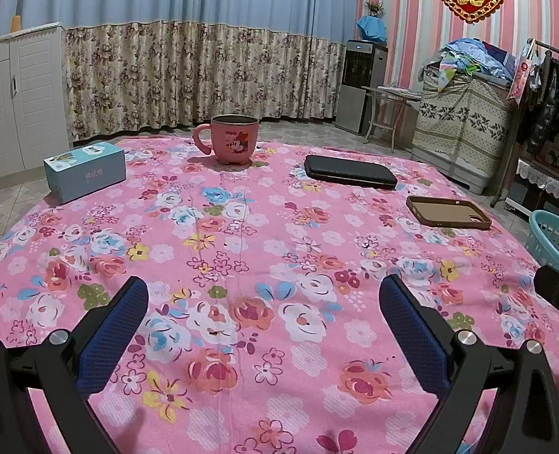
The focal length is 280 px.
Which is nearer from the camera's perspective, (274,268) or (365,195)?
(274,268)

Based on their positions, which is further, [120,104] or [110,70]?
[120,104]

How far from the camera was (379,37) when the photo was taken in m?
2.35

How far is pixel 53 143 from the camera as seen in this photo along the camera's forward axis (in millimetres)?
1235

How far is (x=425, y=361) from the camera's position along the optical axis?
0.07 meters

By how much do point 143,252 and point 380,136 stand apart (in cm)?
292.1

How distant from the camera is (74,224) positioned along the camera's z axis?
10.03 inches

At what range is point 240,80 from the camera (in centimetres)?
236.4

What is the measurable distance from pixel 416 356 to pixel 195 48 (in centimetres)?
253.0

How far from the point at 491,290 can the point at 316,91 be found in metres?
3.04

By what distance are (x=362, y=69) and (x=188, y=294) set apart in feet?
9.99

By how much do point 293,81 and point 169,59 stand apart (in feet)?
4.37

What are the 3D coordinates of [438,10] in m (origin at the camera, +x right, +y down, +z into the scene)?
(1.627, -2.056, 1.816)

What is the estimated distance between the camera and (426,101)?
1960mm

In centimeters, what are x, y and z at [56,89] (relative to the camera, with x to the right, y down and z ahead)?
(-126.2, -75.3, 107.5)

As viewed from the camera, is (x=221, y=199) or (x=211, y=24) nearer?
(x=221, y=199)

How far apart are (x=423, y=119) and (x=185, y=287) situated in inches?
95.24

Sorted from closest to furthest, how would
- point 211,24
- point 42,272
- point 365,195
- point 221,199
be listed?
point 42,272
point 221,199
point 365,195
point 211,24

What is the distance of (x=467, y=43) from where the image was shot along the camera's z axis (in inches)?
60.22

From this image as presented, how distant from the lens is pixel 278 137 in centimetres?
231.6

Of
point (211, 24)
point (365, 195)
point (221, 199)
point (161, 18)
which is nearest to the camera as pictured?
point (221, 199)

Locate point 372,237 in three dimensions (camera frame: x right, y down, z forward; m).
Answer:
(0.106, 0.013, 0.311)

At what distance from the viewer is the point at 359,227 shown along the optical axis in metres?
0.33
